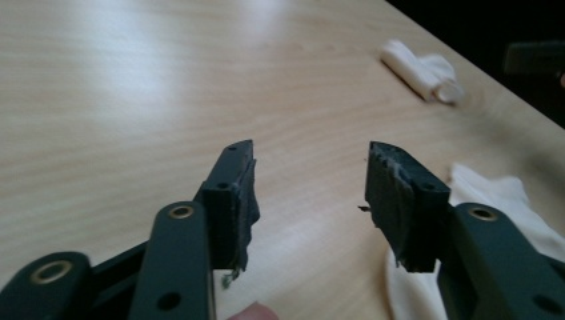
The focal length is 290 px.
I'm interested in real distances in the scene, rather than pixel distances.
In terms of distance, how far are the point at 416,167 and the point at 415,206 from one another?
0.049ft

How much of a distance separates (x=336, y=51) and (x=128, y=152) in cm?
25.4

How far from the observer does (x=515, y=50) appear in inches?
10.23

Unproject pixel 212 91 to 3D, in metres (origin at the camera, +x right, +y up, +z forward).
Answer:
(-0.047, 0.046, 0.194)

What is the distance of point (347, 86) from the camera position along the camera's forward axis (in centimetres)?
27.2

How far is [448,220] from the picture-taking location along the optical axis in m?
0.072

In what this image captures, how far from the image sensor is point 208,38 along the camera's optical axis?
0.790 ft

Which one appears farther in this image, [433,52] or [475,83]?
[433,52]

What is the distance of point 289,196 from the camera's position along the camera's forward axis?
0.157 meters

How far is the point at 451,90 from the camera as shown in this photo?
324mm

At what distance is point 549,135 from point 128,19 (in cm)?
51.8

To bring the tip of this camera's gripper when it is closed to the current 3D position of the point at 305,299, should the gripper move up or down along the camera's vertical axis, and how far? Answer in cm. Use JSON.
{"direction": "down", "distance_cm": 5.1}

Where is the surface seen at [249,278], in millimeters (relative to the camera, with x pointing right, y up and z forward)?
(-14, -49, 120)

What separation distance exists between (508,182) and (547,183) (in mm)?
82

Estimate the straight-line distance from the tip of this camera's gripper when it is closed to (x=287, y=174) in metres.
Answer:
0.054

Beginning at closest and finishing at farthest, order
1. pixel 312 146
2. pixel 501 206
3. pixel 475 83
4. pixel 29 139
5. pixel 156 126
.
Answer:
pixel 29 139
pixel 156 126
pixel 312 146
pixel 501 206
pixel 475 83

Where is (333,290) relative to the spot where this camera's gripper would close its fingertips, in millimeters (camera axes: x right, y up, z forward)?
(13, -51, 16)

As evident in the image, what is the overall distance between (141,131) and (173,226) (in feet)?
0.335

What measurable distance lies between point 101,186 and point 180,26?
0.167 m

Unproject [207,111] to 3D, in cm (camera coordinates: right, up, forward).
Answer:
(-4.7, 3.0, 17.9)

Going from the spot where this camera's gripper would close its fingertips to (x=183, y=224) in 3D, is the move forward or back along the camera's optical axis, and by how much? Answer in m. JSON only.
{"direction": "back", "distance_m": 0.047}

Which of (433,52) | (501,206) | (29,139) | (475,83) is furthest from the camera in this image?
(433,52)

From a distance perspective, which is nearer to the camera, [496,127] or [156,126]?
[156,126]

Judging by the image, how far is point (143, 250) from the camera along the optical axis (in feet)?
0.235

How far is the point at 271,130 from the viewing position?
188 millimetres

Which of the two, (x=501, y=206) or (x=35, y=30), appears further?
(x=501, y=206)

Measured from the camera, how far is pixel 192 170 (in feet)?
0.479
